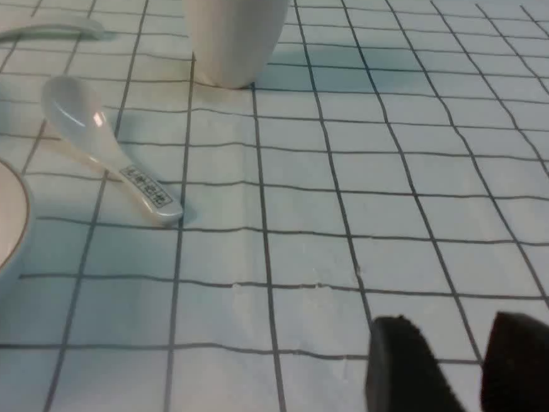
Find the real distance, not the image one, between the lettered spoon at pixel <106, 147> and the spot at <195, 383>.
17 cm
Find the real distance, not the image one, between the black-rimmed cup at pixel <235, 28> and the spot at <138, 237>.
16 cm
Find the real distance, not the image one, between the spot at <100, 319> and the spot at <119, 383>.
4 cm
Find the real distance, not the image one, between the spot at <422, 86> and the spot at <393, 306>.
23 cm
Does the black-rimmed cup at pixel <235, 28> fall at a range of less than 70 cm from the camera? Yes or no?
yes
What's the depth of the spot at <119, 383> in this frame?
24 cm
